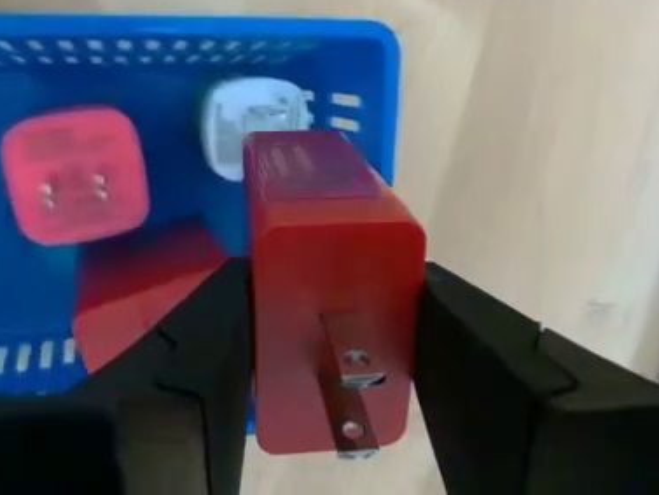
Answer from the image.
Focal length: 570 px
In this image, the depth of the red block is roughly nine centimetres.
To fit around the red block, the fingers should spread three centimetres.
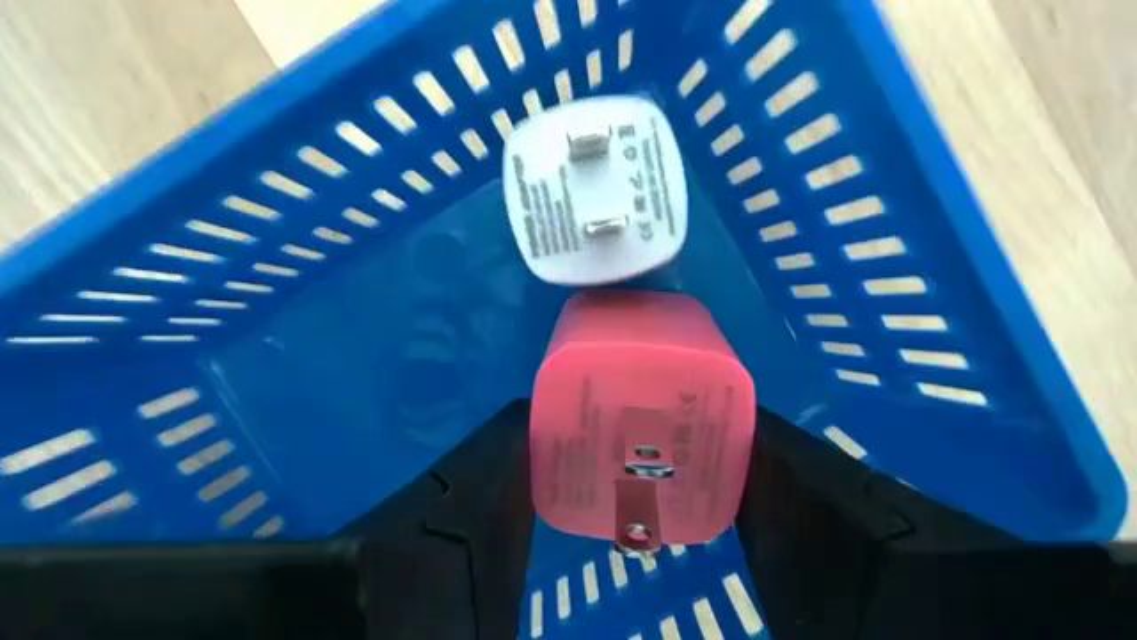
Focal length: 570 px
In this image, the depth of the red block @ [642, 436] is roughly nine centimetres.
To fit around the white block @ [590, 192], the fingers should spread three centimetres.
